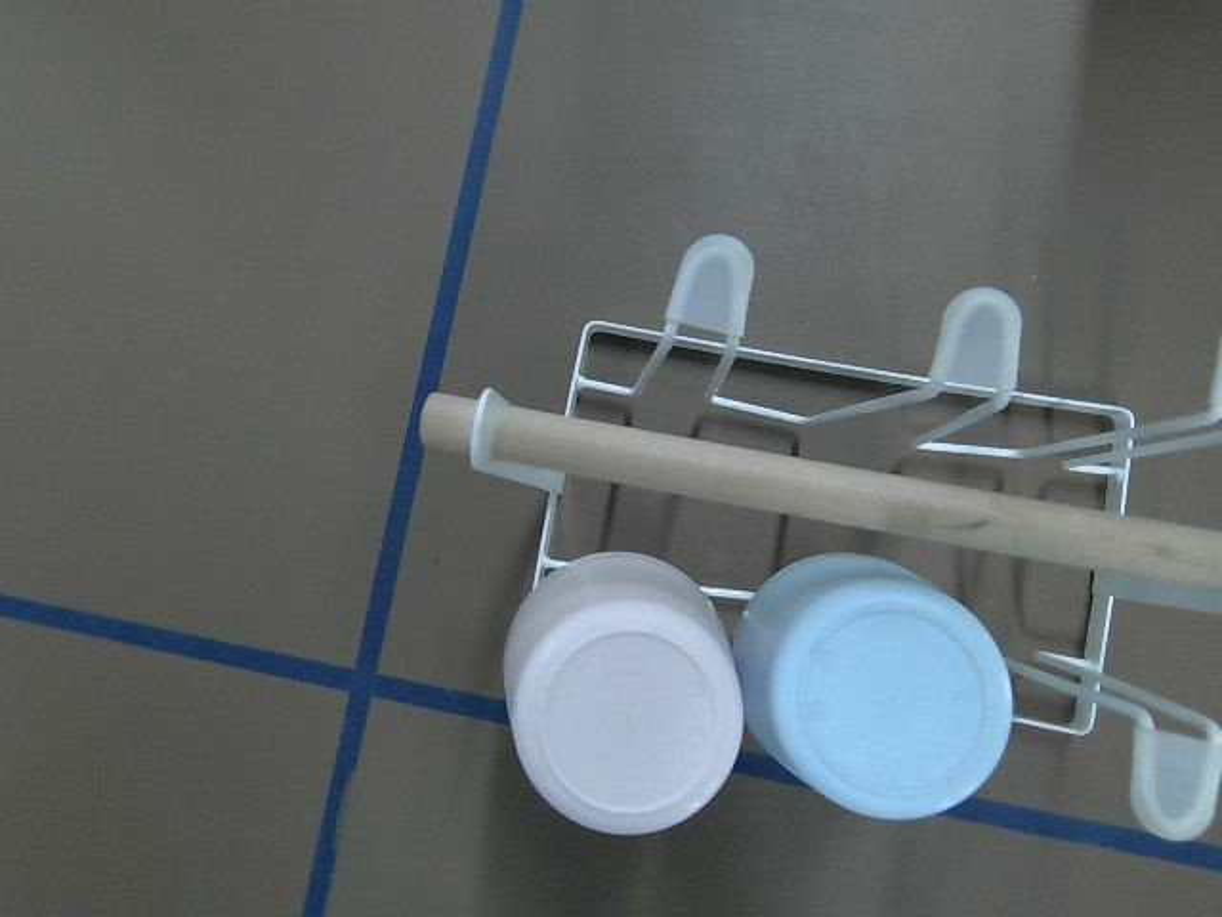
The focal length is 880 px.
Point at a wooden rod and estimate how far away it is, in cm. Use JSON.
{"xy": [1093, 539], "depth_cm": 19.8}
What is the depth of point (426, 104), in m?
0.404
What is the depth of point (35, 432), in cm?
40.1
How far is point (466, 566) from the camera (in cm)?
38.1
